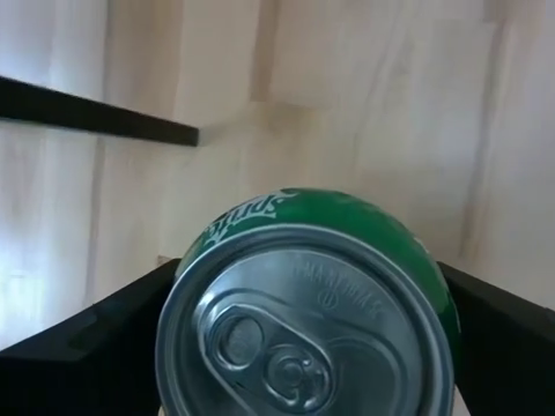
1. Report the point-to-point distance between the surface at (406, 393) and the surface at (357, 168). Use cm. Leave out the unit.
13.5
2. Please compare the surface at (457, 21) and the green can near (309, 312) and say which is nearer to the camera.
green can near (309, 312)
3. From the green can near (309, 312), how far is the surface at (384, 78)? Use cm. Leave out the unit.
15.1
